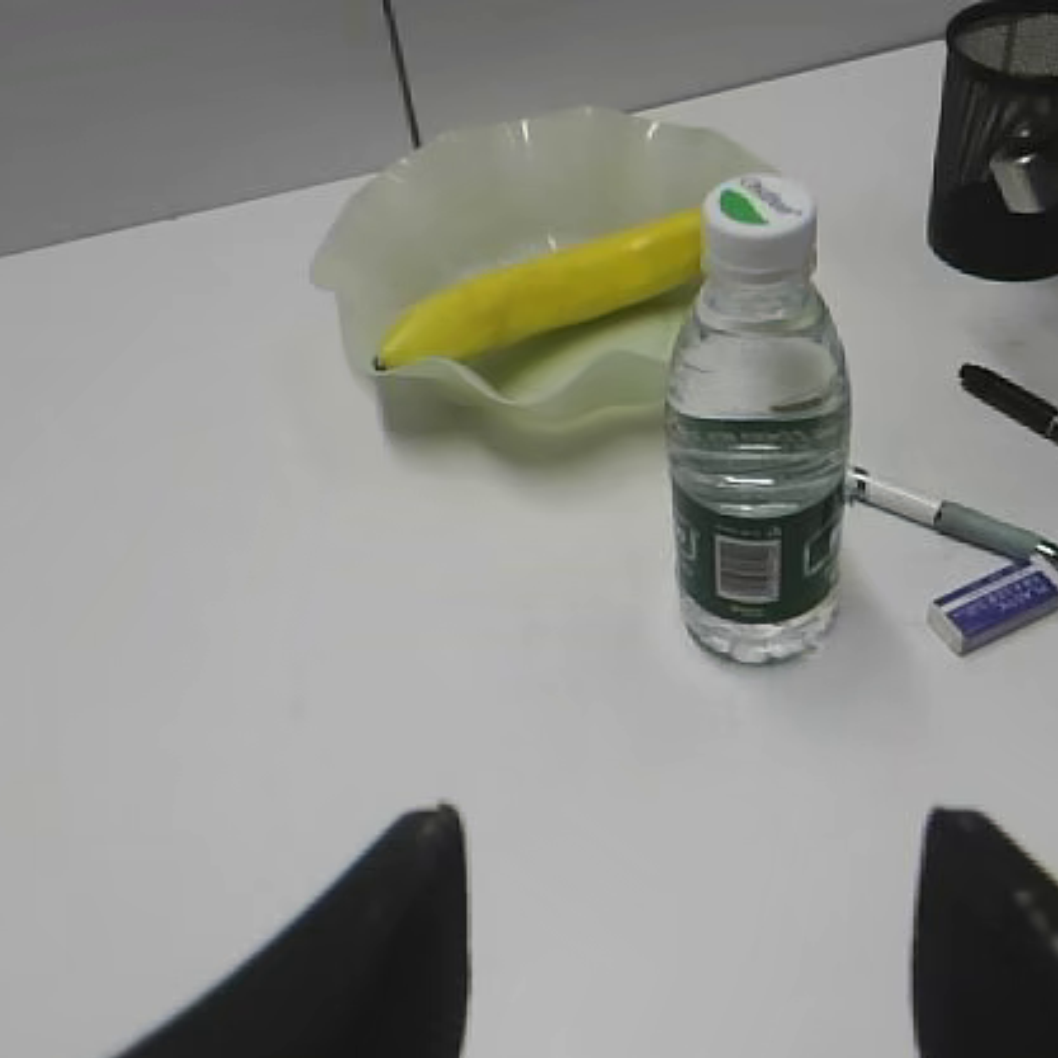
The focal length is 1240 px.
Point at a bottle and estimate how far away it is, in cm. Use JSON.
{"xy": [757, 394], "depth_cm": 36.3}
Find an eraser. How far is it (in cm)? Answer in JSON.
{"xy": [983, 610], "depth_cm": 44.5}
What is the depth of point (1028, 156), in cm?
45.8
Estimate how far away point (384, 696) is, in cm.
44.7
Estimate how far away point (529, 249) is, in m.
0.625
